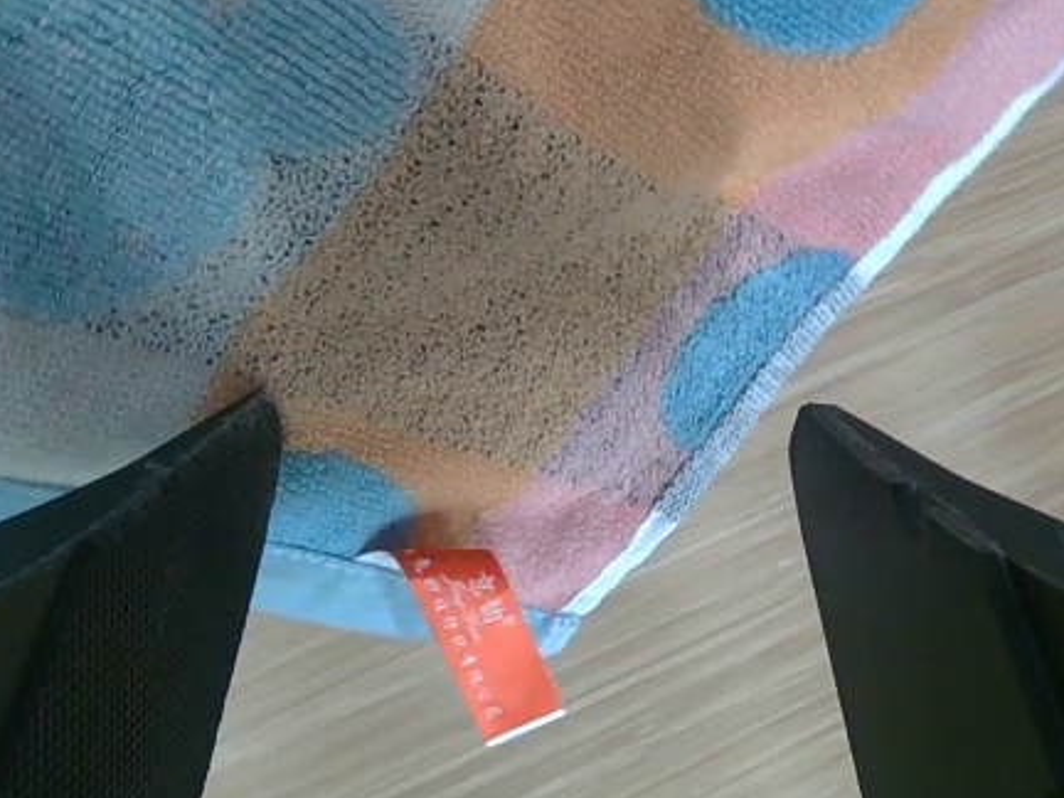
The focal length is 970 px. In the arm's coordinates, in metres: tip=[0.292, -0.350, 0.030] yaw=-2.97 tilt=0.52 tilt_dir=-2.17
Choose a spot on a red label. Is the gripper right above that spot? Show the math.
Red label: pixel (459, 587)
Spot straight below the gripper: (512, 370)
Gap right in the image ≈ -0.014 m
Gap up in the image ≈ -0.037 m
Image right, in the arm's axes = (cos(yaw), sin(yaw)) = (cos(-2.97), sin(-2.97)) = (-0.985, -0.171)
Image up, in the arm's axes = (-sin(yaw), cos(yaw)) = (0.171, -0.985)
Move = gap right · image right + gap up · image up = -0.014 · (-0.985, -0.171) + (-0.037) · (0.171, -0.985) = (0.007, 0.039) m
Goal = tip + move = (0.292, -0.350) + (0.007, 0.039) = (0.299, -0.311) m
Length of the move = √(0.007² + 0.039²) = 0.040 m
Lined up (within 0.02 m)? 0.040 ≥ 0.02, so no
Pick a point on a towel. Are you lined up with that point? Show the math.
Towel: pixel (466, 77)
Spot straight below the gripper: (512, 370)
Gap right in the image ≈ -0.006 m
Gap up in the image ≈ 0.050 m
Image right, in the arm's axes = (cos(yaw), sin(yaw)) = (cos(-2.97), sin(-2.97)) = (-0.985, -0.171)
Image up, in the arm's axes = (-sin(yaw), cos(yaw)) = (0.171, -0.985)
Move = gap right · image right + gap up · image up = -0.006 · (-0.985, -0.171) + 0.050 · (0.171, -0.985) = (0.014, -0.048) m
Goal = tip + move = (0.292, -0.350) + (0.014, -0.048) = (0.306, -0.398) m
Length of the move = √(0.014² + (-0.048)²) = 0.050 m
Lined up (within 0.02 m)? 0.050 ≥ 0.02, so no
